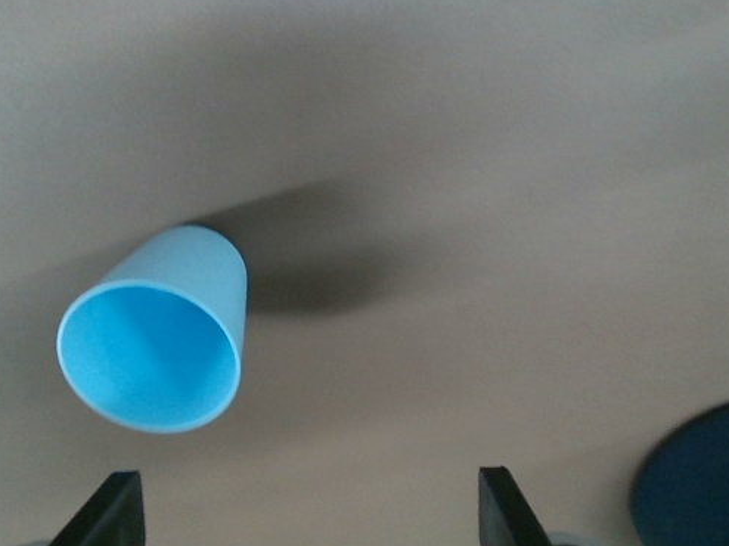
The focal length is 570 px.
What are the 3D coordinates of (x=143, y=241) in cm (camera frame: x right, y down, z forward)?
(-11.8, -1.7, 30.1)

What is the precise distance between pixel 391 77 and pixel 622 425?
10.33 inches

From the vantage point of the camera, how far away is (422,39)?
0.258 metres

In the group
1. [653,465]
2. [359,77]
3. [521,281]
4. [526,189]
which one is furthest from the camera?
[653,465]

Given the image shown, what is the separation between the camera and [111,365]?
0.865 ft

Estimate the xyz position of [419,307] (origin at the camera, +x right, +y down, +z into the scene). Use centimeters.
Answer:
(3.1, 2.0, 32.4)

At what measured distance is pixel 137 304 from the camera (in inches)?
11.66

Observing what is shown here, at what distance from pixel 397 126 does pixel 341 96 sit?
3.0cm

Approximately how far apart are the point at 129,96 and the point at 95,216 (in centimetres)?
6.7

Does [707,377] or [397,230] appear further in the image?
[707,377]

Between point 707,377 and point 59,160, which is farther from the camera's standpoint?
point 707,377

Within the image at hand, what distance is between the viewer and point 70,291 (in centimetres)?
31.4

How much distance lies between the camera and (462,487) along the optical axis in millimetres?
391

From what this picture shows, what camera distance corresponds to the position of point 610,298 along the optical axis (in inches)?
12.73

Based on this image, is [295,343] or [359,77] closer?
[359,77]

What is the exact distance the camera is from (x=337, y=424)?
0.363 metres

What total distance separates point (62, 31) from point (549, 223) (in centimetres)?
25.3

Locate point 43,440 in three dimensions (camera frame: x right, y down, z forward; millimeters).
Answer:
(-208, 108, 363)

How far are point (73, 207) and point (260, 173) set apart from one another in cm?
10.1

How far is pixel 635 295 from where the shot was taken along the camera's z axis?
1.059ft

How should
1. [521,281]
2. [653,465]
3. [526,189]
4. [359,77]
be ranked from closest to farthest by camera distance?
[359,77], [526,189], [521,281], [653,465]

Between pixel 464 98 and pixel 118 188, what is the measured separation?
0.178 meters

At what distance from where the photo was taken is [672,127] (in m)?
0.278
